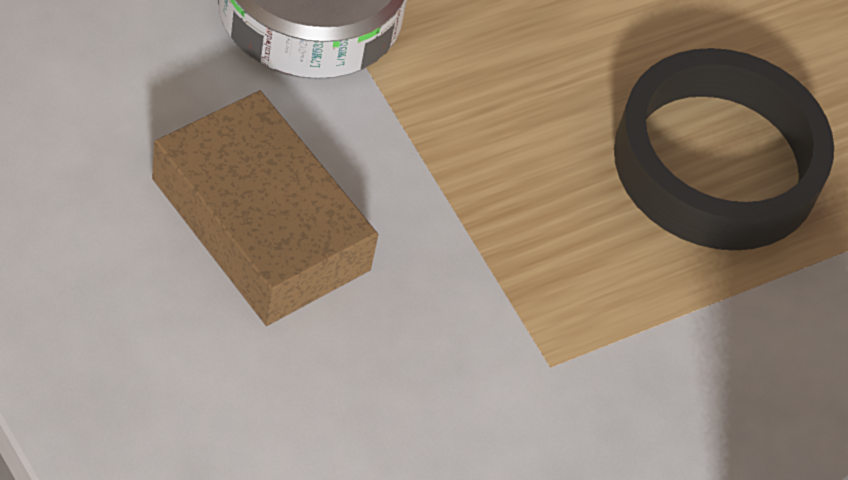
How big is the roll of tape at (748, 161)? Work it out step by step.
Physical size: about 9.3 cm
Edge pixels: (627, 101), (817, 196)
Size in pixels = sqrt((817 - 627)^2 + (196 - 101)^2) = 212 px
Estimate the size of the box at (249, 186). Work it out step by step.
Physical size: about 9.2 cm
Edge pixels: (198, 120), (331, 291)
Size in pixels = sqrt((331 - 198)^2 + (291 - 120)^2) = 217 px
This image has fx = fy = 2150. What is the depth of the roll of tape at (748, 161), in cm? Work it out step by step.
Depth = focal length * physical size / size in pixels = 2150 * 9.3 / 212 = 94.3 cm
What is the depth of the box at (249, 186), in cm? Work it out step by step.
Depth = focal length * physical size / size in pixels = 2150 * 9.2 / 217 = 91.2 cm
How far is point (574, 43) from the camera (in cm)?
100.1
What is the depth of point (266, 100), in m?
0.921
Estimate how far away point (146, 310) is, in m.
0.888
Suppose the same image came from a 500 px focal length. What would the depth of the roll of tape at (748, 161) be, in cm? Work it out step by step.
Depth = focal length * physical size / size in pixels = 500 * 9.3 / 212 = 21.9 cm
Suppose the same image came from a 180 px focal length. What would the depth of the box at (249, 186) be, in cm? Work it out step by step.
Depth = focal length * physical size / size in pixels = 180 * 9.2 / 217 = 7.6 cm
